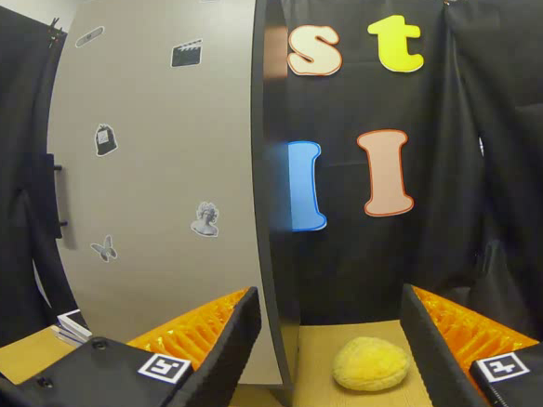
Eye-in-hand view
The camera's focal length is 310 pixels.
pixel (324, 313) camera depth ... 93 cm
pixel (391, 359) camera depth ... 47 cm
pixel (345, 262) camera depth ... 91 cm
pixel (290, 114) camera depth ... 88 cm
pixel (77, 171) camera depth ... 39 cm
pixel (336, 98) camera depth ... 87 cm
